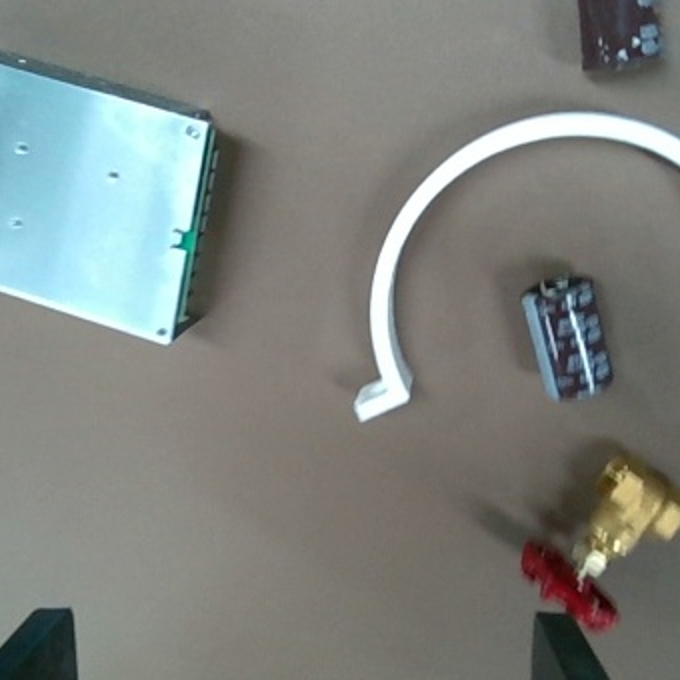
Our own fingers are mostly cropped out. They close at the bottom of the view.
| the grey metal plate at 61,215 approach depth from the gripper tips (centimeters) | 18 |
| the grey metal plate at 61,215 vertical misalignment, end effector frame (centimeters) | 11 up |
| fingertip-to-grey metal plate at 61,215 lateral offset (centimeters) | 11 to the left |
